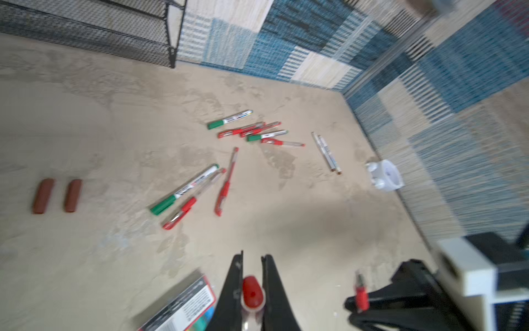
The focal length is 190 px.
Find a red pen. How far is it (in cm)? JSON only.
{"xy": [223, 194], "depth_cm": 35.7}
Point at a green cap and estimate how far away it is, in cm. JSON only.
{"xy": [164, 205], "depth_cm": 30.0}
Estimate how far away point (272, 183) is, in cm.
43.5
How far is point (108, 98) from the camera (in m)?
0.340
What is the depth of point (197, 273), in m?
0.291
